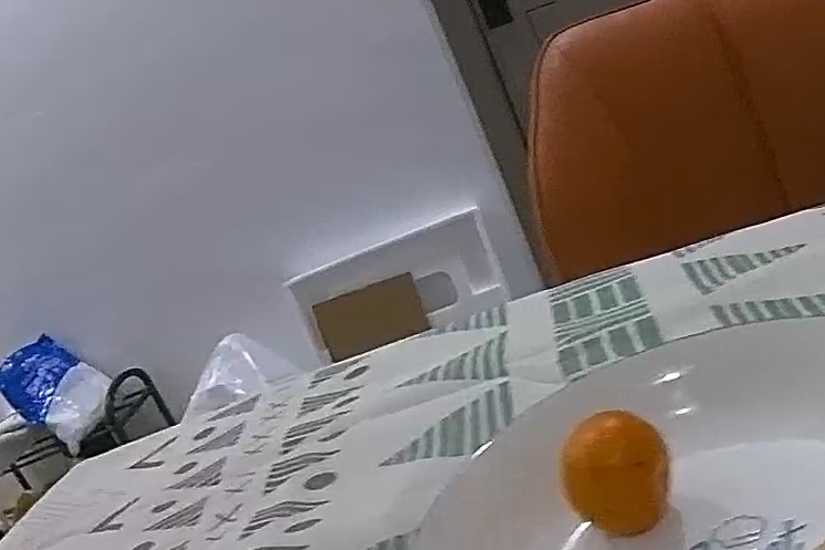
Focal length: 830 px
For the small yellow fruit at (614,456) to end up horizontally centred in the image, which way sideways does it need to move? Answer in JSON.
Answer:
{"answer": "left"}
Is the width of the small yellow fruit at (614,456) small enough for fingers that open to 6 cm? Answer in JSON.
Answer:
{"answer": true}
